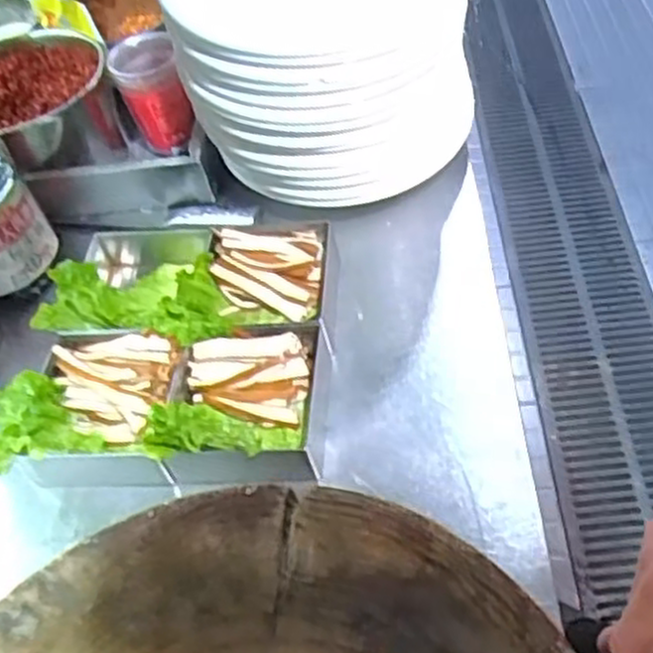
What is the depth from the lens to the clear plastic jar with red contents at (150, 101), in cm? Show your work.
Edges: (133, 36), (171, 155)
Actual span parallel to the image plane ≈ 14.5 cm
Apparent span = sqrt((171 - 133)^2 + (155 - 36)^2) = 125 px
Focal length ≈ 780 px
Depth = focal length * actual span / apparent span = 780 * 14.5 / 125 = 90.5 cm
